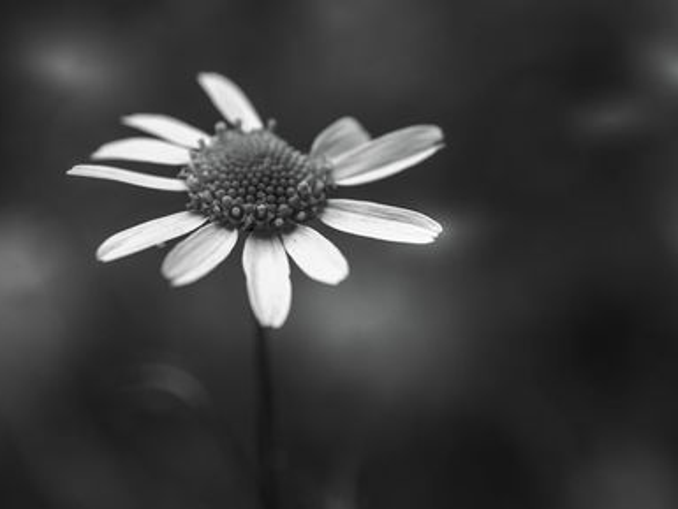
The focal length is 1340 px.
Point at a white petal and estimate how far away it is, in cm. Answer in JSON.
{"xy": [381, 221], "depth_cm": 8.8}
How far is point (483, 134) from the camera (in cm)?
12.0
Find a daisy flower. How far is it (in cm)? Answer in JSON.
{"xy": [263, 196], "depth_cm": 9.1}
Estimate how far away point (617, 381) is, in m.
0.11
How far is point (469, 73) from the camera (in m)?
0.12
